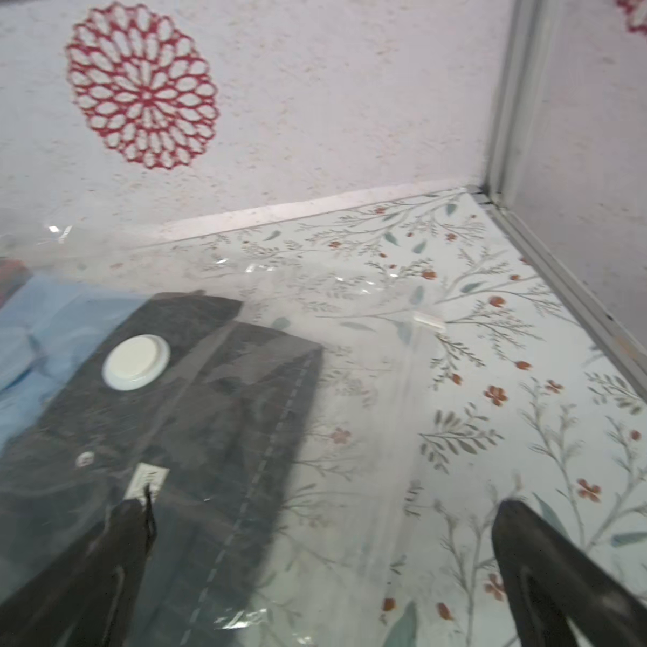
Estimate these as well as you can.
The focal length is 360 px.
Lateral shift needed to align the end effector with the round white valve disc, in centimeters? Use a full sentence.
The left/right displacement of the round white valve disc relative to the tool tip is 16.7 cm to the left.
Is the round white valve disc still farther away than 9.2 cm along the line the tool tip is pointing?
yep
